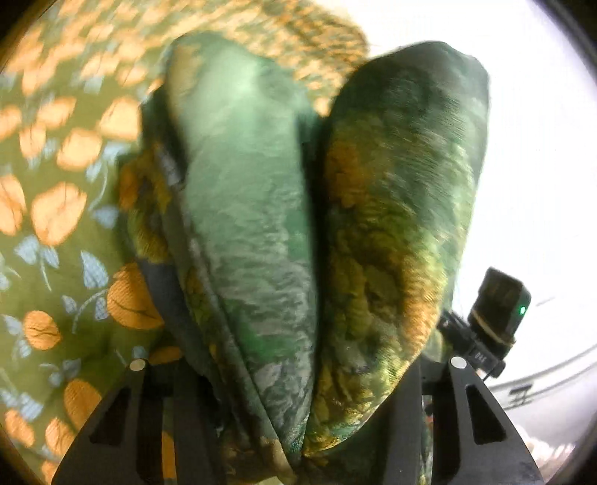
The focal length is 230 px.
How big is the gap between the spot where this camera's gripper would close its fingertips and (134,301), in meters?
0.088

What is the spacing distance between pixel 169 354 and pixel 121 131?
5.27 inches

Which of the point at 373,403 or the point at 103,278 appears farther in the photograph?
the point at 103,278

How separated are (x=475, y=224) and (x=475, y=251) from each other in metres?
0.175

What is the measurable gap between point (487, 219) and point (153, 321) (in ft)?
5.417

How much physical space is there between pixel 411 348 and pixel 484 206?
1.634 m

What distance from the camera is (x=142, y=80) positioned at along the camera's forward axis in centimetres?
11.5

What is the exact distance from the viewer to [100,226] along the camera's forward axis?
8.3 cm

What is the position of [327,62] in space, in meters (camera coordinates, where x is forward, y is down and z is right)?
(0.676, -0.723, 0.120)

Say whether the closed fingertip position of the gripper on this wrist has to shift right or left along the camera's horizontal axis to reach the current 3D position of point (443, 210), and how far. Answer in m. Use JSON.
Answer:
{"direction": "right", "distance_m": 0.037}

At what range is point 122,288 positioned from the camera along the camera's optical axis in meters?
0.085

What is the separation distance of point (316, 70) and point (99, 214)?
26.95 inches

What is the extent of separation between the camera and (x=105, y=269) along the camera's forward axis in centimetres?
8.0

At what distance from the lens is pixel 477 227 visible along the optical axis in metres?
1.148

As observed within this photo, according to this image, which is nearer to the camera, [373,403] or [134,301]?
[373,403]

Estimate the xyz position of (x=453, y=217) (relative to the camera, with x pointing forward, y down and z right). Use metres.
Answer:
(0.049, -0.008, 0.040)

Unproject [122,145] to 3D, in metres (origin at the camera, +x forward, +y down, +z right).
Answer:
(0.100, -0.062, -0.105)

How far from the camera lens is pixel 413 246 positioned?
49 millimetres

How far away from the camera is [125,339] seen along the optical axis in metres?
0.078

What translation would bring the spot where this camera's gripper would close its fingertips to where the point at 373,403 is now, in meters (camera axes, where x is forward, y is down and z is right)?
(-0.077, 0.011, 0.023)

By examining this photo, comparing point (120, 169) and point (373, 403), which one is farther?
point (120, 169)

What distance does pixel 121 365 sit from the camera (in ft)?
0.235

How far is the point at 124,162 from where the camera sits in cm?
9.9
